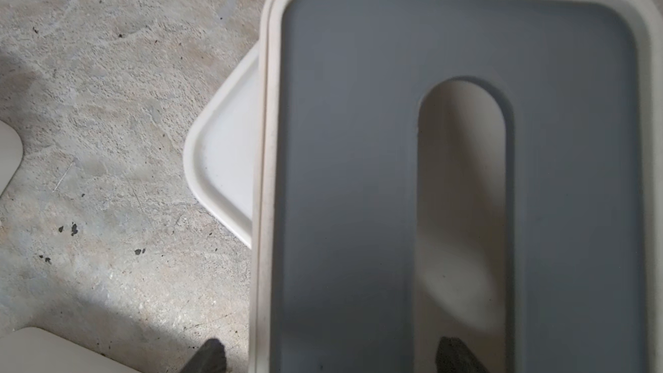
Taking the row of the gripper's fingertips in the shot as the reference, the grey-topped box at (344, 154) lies above it.
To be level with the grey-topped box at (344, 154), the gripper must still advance 3 centimeters.
